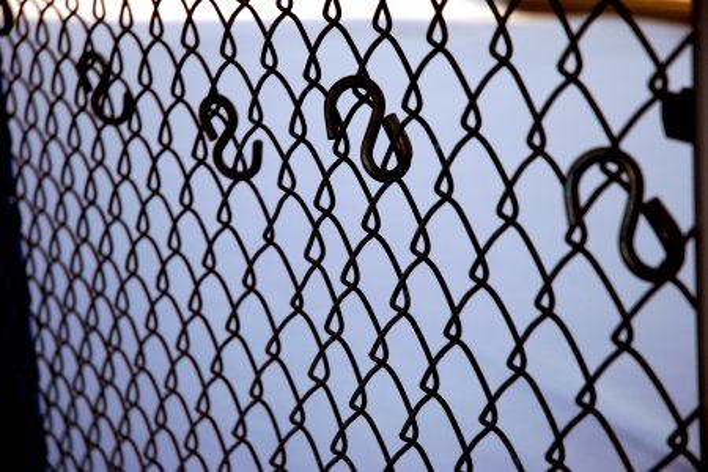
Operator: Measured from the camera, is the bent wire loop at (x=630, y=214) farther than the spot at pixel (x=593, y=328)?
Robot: No.
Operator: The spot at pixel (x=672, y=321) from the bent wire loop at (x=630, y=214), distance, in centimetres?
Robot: 9.6 centimetres.
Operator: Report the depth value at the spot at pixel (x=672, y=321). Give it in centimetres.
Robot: 57.2 centimetres.
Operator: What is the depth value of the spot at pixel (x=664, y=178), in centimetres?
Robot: 55.2 centimetres.
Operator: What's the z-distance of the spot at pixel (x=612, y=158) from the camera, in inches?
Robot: 19.8 inches.
